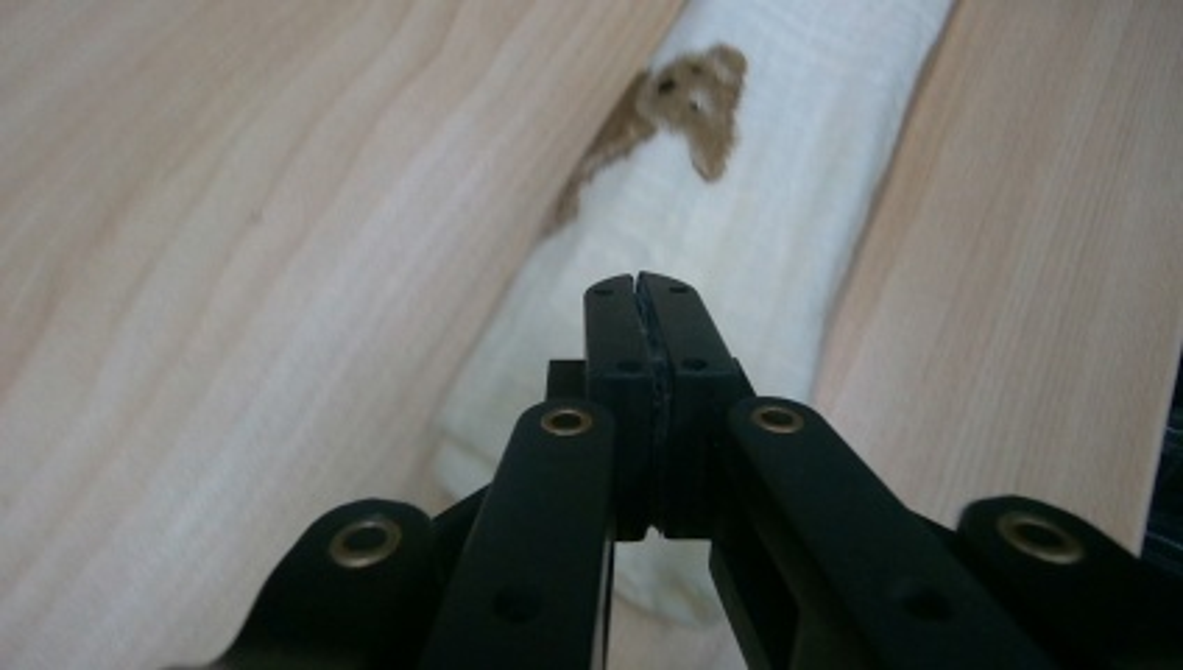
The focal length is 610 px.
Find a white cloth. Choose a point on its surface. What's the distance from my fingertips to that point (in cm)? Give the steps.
Where the fingertips would meet: at (645, 346), depth ≈ 11.2 cm
White cloth: at (754, 233), depth ≈ 16.6 cm
Ahead = object depth − fingertip depth = 16.6 − 11.2 = 5.4 cm
Right of the fingertips ≈ 3.5 cm
Down from the fingertips ≈ -3.0 cm
Total distance = √(ahead² + right² + down²) = √(5.4² + 3.5² + (-3.0)²) = 7.1 cm
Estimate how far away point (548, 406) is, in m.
0.08
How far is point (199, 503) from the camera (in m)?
0.13
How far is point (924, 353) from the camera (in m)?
0.16
